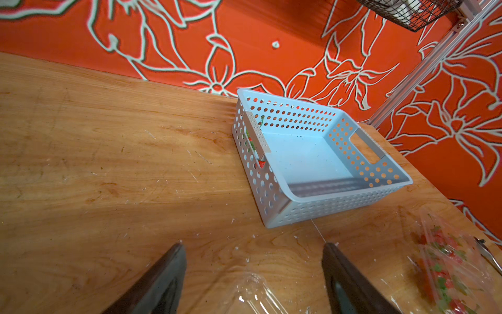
Robot, how far forward along the tool axis is the perforated light-blue plastic basket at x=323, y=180 from your fingertips (millimetres)? About 227 mm.
Determine the left-right offset of the perforated light-blue plastic basket from the fingertips. Give it in millimetres. 138 mm to the right.
